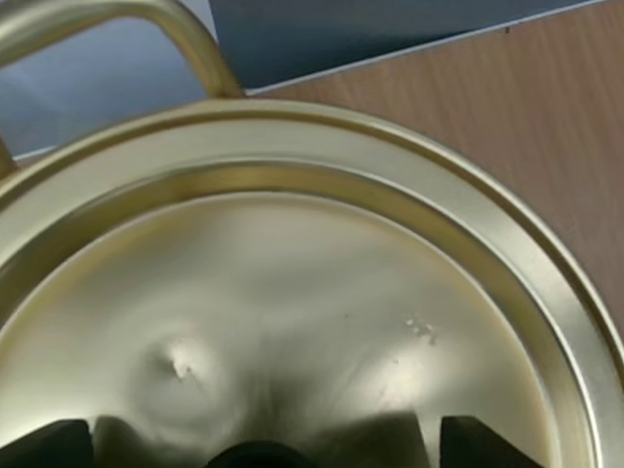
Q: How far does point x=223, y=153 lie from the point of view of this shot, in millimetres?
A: 132
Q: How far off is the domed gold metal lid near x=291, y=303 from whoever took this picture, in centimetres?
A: 13.7
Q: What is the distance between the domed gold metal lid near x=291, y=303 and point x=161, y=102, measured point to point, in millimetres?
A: 100
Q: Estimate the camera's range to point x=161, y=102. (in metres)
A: 0.205
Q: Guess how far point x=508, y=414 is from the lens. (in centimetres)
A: 13.7
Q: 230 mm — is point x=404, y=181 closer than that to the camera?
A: Yes.
